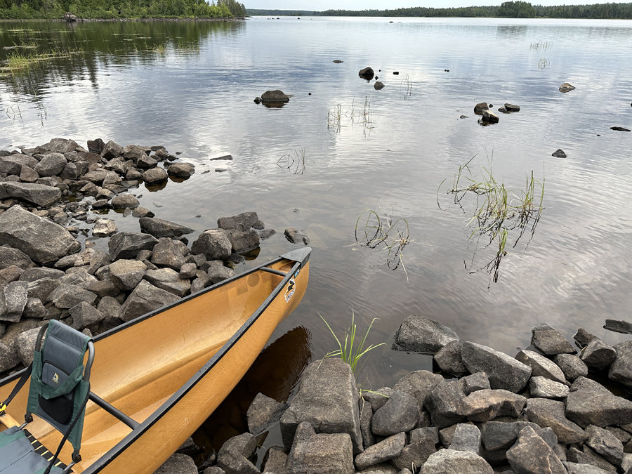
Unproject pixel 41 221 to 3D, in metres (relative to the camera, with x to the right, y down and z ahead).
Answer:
(-5.63, -0.32, 7.77)

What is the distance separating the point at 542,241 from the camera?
29.0 ft

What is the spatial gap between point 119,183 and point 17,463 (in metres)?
9.72

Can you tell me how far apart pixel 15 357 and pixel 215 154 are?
10.6m

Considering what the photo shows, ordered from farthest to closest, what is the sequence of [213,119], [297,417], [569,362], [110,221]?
[213,119] → [110,221] → [569,362] → [297,417]

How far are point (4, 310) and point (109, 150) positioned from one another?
8.83 meters

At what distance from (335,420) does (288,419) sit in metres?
0.54

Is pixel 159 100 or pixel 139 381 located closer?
pixel 139 381

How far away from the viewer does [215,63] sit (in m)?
36.9

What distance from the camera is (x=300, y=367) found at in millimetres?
5707

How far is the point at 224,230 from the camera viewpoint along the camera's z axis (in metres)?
8.80

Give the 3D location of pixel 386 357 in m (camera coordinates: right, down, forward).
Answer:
(1.08, 1.84, 5.79)

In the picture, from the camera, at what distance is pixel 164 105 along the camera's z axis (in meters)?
21.2

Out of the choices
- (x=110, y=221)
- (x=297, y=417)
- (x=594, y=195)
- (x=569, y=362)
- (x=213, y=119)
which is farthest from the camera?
(x=213, y=119)

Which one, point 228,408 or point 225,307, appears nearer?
point 228,408

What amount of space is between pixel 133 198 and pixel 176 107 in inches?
476

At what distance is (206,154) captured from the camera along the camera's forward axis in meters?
14.5

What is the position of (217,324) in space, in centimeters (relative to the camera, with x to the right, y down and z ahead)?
(-155, 138, 596)

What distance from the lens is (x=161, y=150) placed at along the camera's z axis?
46.0ft

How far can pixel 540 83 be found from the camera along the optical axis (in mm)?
27766

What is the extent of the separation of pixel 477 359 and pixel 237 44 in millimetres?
60051

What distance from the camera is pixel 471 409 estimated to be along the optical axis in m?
4.02

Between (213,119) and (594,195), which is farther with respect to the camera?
(213,119)
